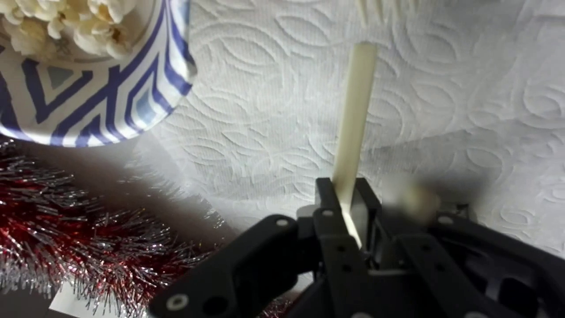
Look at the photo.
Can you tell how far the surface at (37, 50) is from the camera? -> 14.3cm
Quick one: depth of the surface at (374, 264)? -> 13.1cm
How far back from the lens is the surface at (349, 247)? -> 9.8cm
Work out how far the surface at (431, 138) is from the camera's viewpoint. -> 18.3cm
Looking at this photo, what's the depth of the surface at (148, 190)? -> 22.9cm
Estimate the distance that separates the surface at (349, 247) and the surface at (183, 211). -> 17.7cm
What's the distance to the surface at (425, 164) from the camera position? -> 19.8cm
